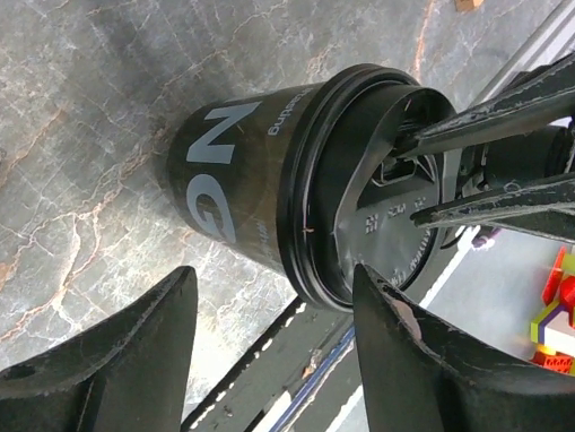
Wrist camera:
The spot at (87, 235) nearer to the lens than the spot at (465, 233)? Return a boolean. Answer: true
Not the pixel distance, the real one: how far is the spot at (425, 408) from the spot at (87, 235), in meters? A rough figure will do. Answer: 0.17 meters
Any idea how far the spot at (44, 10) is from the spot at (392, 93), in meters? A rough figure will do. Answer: 0.13 meters
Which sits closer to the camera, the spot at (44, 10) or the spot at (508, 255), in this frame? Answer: the spot at (44, 10)
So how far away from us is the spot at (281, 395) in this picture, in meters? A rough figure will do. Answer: 0.33 meters
